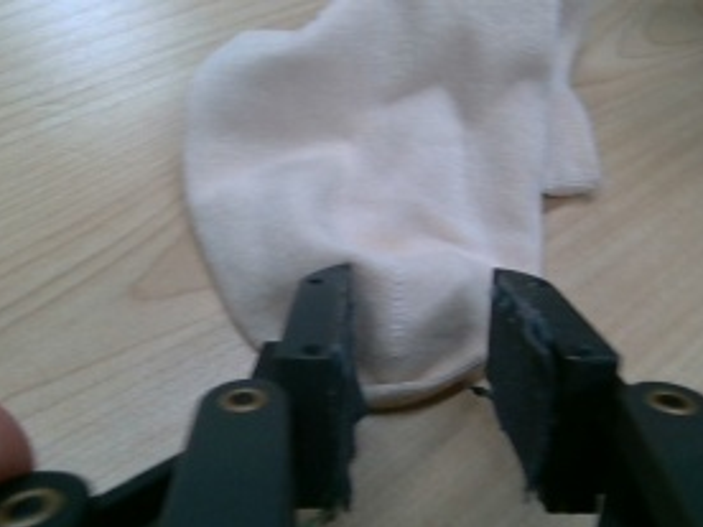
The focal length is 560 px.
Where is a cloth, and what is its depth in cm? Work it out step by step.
Location: (388, 123)
Opposite edges: (189, 202), (541, 202)
Size in pixels = 541 - 189 = 352 px
True size ≈ 7.8 cm
Depth = focal length × true size / size in pixels = 560 × 7.8 / 352 = 12.4 cm
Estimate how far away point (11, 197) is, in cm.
12.1
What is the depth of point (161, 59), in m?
0.15
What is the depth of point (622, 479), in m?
0.07
